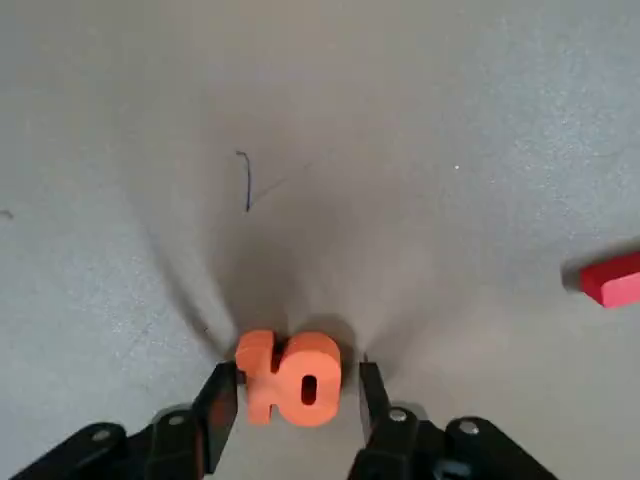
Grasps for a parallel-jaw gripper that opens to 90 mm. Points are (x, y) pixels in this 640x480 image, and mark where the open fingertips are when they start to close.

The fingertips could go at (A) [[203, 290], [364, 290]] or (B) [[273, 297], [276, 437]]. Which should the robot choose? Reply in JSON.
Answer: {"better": "B", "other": "misses"}

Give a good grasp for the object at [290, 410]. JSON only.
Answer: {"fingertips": [[221, 375], [368, 364]]}

